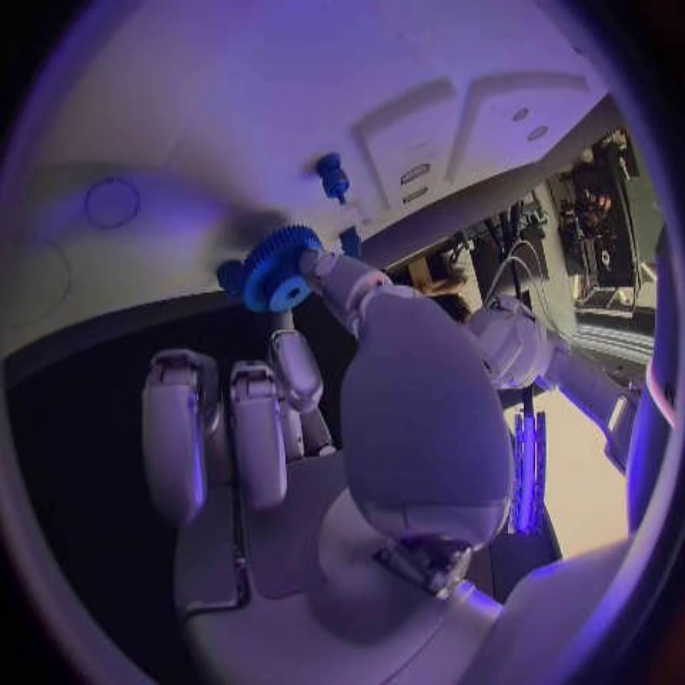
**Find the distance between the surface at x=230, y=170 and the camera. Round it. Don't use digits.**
Seven centimetres.

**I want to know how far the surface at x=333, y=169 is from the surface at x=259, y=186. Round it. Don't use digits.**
Four centimetres.

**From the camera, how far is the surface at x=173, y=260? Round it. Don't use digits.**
Ten centimetres.

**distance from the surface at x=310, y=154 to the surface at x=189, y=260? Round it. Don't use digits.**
Ten centimetres.

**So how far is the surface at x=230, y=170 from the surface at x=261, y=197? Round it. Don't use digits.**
Three centimetres.

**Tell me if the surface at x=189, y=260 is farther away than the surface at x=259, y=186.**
Yes.

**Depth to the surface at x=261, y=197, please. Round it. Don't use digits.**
Ten centimetres.

